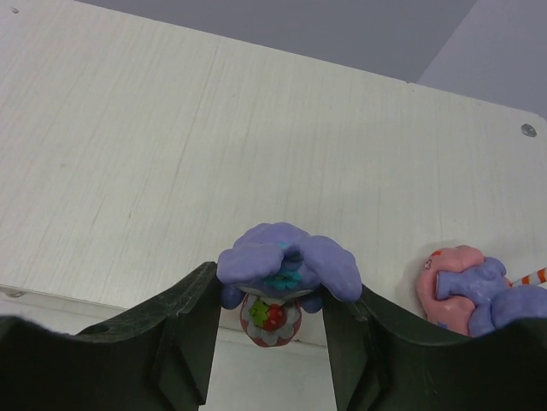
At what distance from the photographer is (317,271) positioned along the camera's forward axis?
3.89 inches

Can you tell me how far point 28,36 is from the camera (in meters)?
0.22

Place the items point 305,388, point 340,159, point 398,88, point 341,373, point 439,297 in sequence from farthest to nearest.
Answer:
1. point 305,388
2. point 398,88
3. point 340,159
4. point 439,297
5. point 341,373

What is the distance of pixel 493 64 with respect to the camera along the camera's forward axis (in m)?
0.47

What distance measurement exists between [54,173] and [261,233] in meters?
0.14

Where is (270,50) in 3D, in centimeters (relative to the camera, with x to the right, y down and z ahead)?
(-0.1, -11.2, 24.4)

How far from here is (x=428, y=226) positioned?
20.8 cm

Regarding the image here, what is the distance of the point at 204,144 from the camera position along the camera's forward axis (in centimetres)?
20.7

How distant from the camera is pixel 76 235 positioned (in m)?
0.17

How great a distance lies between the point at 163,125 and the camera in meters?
0.21

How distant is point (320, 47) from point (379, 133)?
0.34 metres

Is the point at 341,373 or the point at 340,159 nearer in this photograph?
the point at 341,373

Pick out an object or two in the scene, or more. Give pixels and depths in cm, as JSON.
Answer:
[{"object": "purple long-eared bunny", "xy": [286, 260], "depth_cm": 10.9}]

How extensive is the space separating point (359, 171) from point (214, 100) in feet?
0.35

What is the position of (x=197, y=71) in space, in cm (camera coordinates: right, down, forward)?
(-5.0, -9.0, 22.8)

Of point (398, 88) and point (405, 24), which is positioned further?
point (405, 24)

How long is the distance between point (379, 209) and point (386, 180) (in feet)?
0.07

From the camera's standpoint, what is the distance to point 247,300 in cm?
13.6
